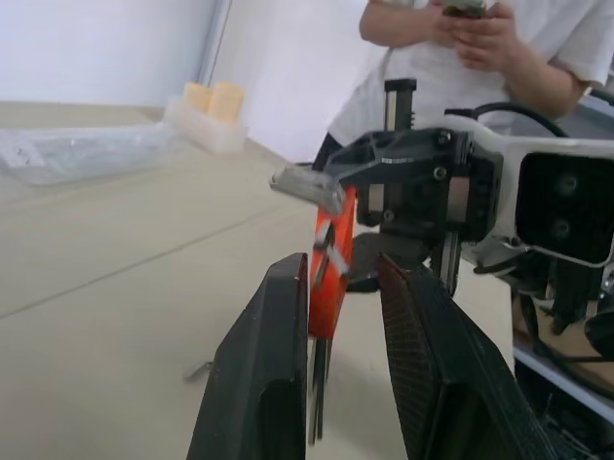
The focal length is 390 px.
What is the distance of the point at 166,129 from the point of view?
0.600 meters

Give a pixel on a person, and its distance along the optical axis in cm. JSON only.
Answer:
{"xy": [483, 46], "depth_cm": 66.7}

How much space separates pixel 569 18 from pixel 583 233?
2.718 feet

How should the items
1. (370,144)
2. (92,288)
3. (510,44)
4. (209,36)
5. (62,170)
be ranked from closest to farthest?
1. (370,144)
2. (92,288)
3. (62,170)
4. (510,44)
5. (209,36)

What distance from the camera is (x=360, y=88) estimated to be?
902 mm

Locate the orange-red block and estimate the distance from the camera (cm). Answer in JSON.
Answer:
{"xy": [329, 270], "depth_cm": 9.8}

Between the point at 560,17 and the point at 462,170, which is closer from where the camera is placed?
the point at 462,170

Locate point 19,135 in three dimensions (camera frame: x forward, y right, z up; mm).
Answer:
(404, -307, 100)

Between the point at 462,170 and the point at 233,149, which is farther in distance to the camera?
the point at 233,149

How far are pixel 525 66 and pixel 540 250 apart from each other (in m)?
0.688

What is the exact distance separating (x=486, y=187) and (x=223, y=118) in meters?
0.629

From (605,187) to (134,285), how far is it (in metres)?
0.332

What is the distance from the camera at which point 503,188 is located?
0.160m

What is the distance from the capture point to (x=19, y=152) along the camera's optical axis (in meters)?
0.394

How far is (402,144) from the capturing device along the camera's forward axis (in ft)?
0.493

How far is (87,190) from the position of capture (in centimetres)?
43.2

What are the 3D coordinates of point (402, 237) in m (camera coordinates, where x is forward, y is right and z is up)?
(0.182, 0.046, -0.004)

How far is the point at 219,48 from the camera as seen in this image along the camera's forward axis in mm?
1058

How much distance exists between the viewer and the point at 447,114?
7.59 inches
